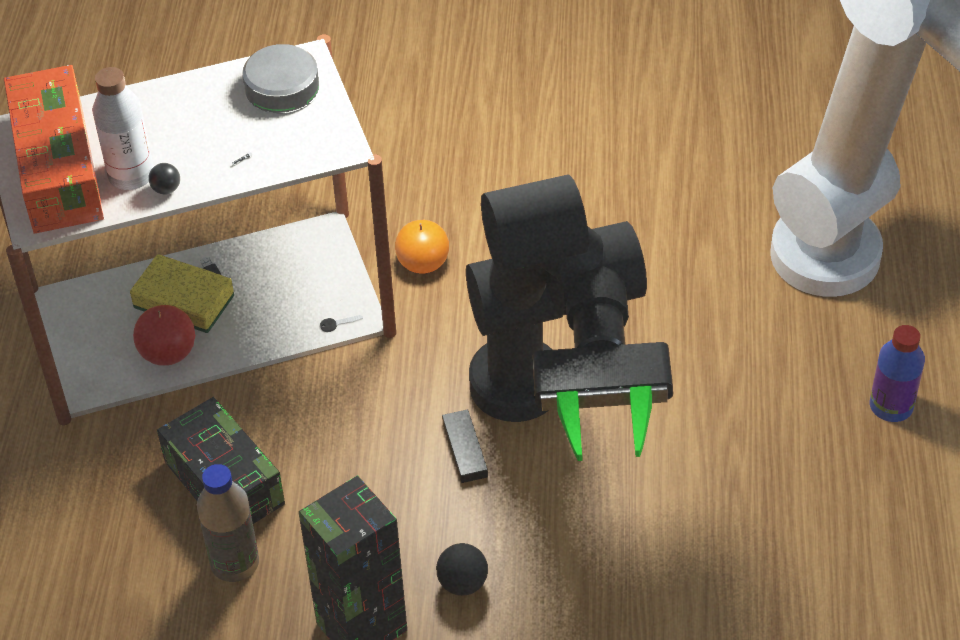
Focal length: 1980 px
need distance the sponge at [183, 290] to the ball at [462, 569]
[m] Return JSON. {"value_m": 0.54}
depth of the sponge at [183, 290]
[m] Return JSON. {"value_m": 2.41}
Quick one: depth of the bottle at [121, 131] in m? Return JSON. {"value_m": 2.10}
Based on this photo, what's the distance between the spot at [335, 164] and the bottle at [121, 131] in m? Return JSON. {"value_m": 0.24}
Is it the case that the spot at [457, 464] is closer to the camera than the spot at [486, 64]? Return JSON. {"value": true}
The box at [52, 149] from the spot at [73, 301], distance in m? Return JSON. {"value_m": 0.37}
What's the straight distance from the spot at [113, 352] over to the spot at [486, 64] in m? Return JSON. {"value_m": 0.68}
